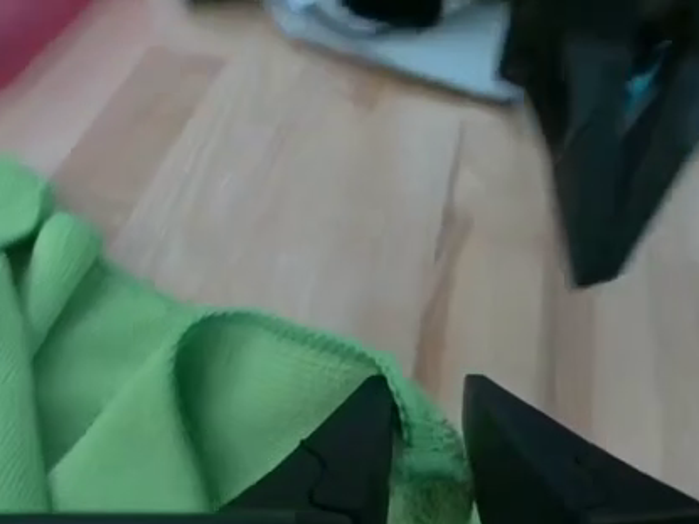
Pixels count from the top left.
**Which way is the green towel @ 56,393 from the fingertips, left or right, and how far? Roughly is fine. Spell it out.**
Left by twelve centimetres.

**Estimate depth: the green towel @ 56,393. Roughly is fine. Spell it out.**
Nineteen centimetres.

